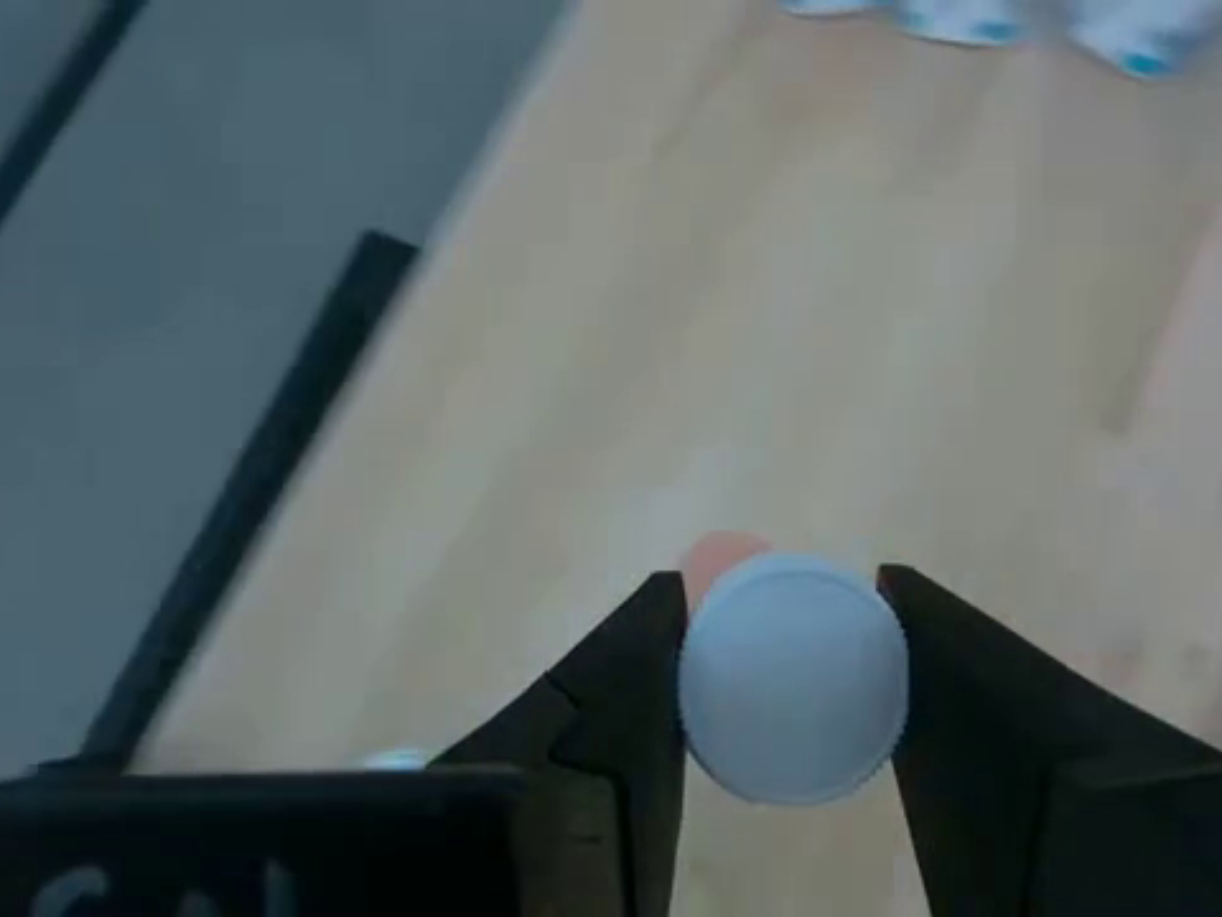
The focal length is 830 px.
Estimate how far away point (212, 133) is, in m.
1.270
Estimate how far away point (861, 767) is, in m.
0.092
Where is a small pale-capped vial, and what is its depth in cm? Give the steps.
Location: (793, 681)
Edges: (793, 554), (793, 803)
Size in the image = 803 − 554 = 249 px
Physical size ≈ 2.8 cm
Distance from the camera = focal length × physical size ÷ size in the image = 830 × 2.8 ÷ 249 = 9.3 cm
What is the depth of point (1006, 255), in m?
0.233
